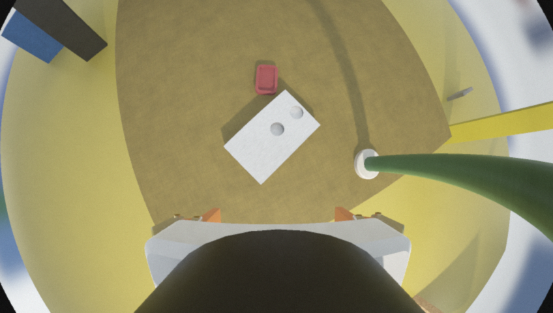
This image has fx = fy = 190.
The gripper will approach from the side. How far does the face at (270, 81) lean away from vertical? 90°
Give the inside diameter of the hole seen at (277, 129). 3.6 cm
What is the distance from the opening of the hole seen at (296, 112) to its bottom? 1.3 cm
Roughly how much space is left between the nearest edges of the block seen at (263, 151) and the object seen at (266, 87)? 1.5 cm
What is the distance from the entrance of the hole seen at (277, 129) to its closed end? 2.5 cm
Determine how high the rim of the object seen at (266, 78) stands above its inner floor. 0.8 cm
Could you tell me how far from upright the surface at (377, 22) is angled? 90°
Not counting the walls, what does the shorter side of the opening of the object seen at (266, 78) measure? 4.4 cm
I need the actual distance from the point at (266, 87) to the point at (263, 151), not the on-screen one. 18.2 cm
